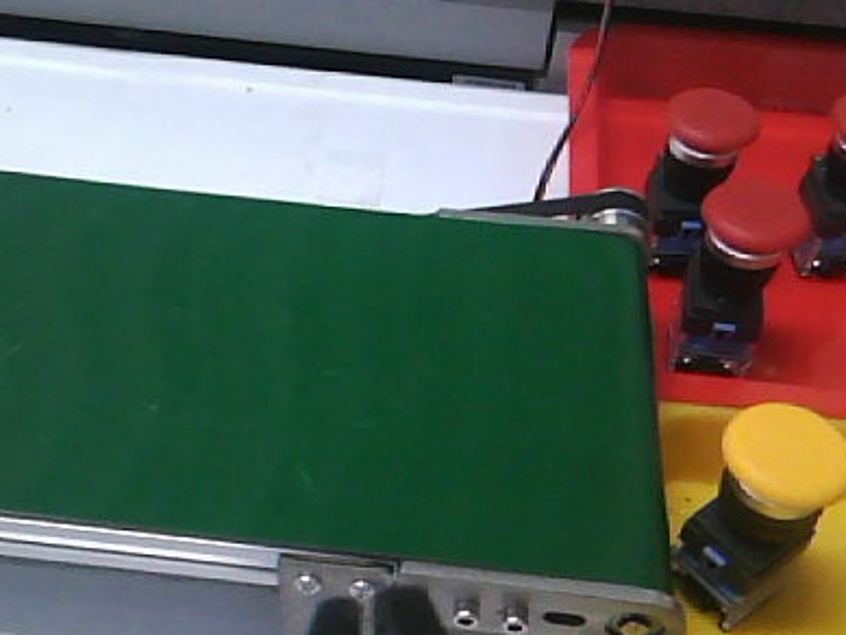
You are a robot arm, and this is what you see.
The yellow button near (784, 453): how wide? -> 3.6 cm
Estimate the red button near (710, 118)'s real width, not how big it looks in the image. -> 3.5 cm
